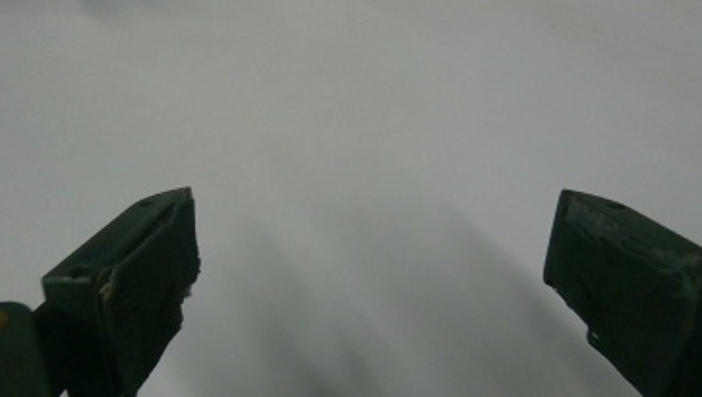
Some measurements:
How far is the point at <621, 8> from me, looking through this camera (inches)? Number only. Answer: 10.8
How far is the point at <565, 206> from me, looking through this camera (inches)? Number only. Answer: 3.4
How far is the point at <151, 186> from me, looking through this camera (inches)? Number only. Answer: 7.2
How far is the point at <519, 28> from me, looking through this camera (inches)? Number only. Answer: 10.2
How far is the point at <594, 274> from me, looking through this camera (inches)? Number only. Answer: 3.2
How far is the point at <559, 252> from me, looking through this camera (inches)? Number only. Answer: 3.5
